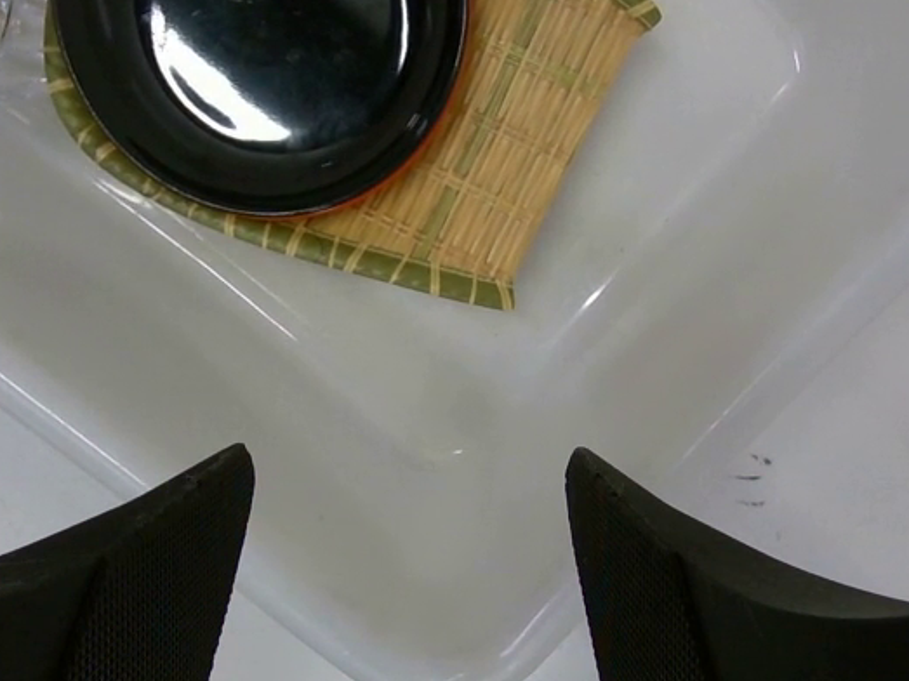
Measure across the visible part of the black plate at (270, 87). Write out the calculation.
Physical size ≈ 13.7 cm
Edge pixels: (80, 89), (451, 89)
Size in the image = 451 - 80 = 371 px
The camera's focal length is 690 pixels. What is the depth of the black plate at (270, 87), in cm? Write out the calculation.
Depth = focal length * physical size / size in the image = 690 * 13.7 / 371 = 25.5 cm
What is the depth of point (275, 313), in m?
0.31
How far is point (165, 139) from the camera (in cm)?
25.6
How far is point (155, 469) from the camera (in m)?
0.21
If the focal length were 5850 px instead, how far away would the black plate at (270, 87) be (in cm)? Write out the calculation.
Depth = focal length * physical size / size in the image = 5850 * 13.7 / 371 = 216.0 cm
